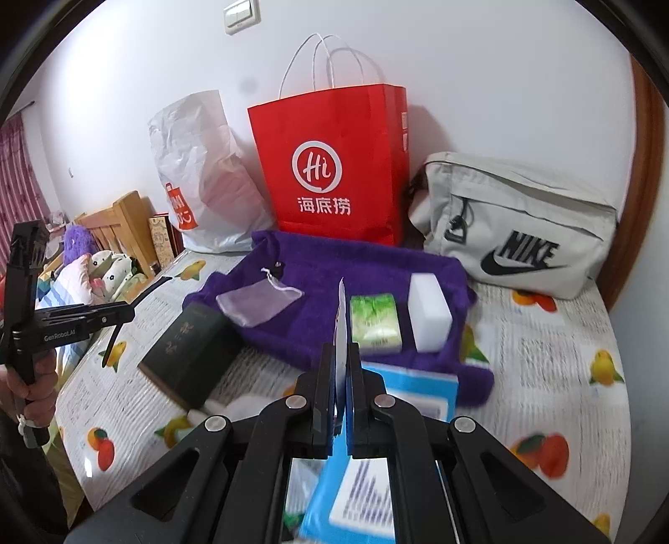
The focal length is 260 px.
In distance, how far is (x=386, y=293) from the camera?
354 millimetres

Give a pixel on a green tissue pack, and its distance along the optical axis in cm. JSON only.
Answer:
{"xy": [374, 320], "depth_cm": 29.1}

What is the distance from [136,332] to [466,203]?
0.58 metres

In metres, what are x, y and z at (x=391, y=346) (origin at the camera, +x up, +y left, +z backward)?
(-0.067, -0.055, -0.267)

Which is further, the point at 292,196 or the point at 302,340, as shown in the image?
the point at 292,196

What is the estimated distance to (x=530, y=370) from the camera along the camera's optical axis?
0.760 ft

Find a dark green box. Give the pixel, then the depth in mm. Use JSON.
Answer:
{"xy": [192, 356], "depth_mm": 238}

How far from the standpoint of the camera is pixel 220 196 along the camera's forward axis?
0.40m

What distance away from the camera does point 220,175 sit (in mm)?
388

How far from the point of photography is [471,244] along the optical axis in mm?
321

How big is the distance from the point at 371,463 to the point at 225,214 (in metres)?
0.44

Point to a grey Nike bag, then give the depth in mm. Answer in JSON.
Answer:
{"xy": [519, 234], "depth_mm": 279}

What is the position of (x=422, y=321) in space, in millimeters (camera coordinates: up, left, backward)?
(-36, -81, -242)

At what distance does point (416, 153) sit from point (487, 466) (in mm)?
458

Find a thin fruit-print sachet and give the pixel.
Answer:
[341, 322]

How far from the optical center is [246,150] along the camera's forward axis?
0.50 metres

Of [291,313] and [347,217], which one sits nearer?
[291,313]

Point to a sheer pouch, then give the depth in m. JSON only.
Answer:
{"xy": [257, 304], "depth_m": 0.336}

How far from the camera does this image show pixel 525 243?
27.8 centimetres

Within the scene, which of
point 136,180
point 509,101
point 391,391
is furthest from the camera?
point 136,180

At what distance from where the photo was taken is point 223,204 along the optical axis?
1.345 ft

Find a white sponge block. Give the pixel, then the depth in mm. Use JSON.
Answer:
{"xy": [431, 318], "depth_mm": 235}

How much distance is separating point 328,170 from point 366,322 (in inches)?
8.82
